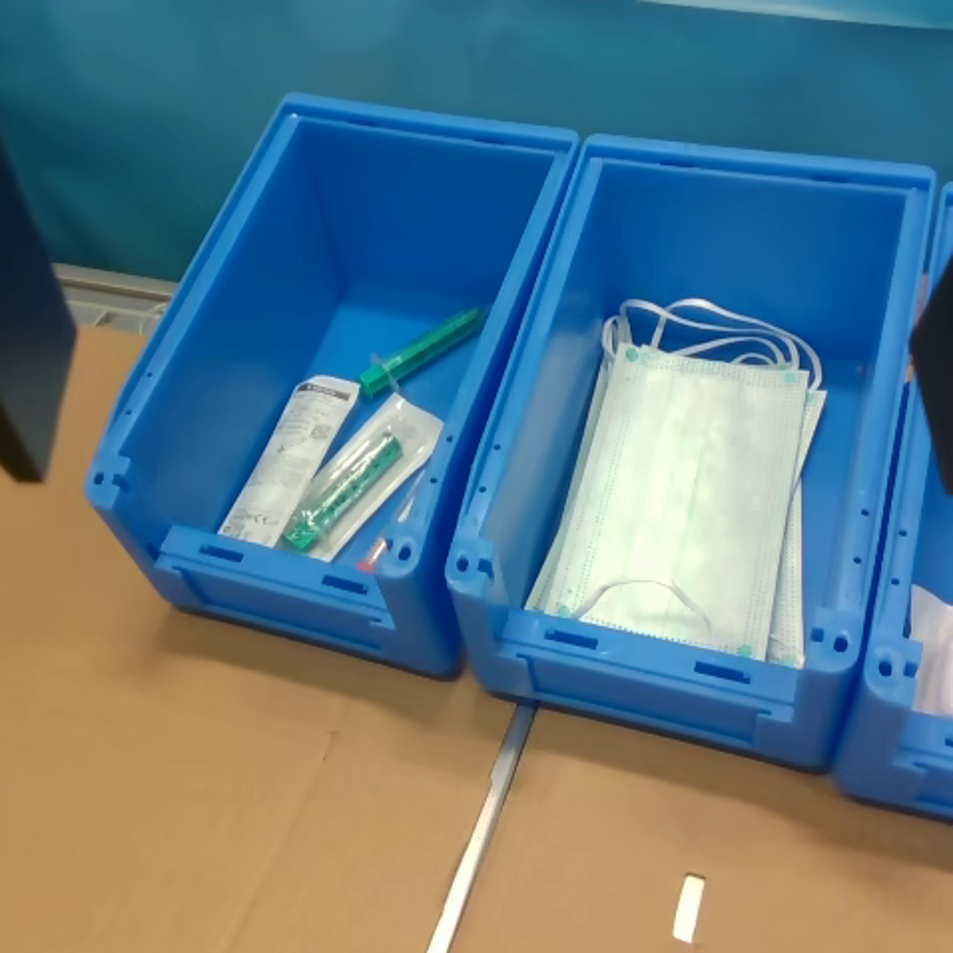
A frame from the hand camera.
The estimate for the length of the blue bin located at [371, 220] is 10.2 in.
